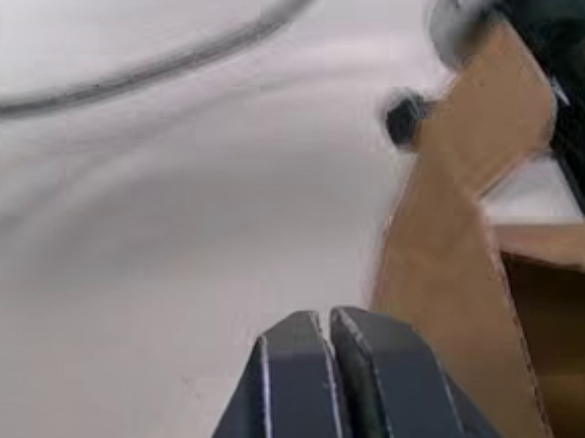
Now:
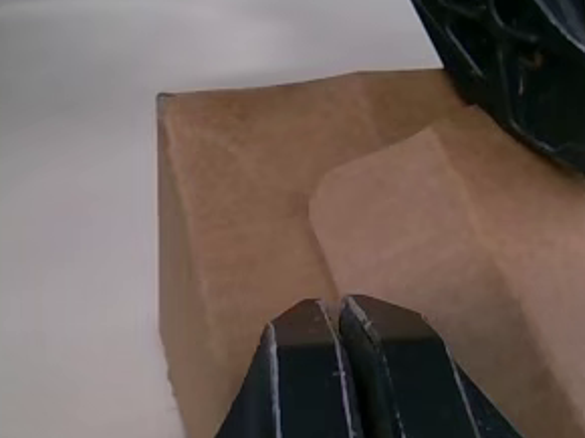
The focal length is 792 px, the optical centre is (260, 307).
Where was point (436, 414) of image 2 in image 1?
on the gripper
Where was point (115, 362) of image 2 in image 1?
out of view
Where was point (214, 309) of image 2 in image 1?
hidden
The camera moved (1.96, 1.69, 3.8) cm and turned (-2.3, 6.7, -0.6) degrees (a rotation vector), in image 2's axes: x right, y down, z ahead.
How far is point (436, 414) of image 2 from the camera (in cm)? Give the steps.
In image 1: it moves with the camera, so can't triangulate
Estimated depth ≈ 6.9 cm
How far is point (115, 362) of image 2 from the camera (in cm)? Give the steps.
In image 1: out of view, so can't triangulate
Estimated depth ≈ 15.6 cm
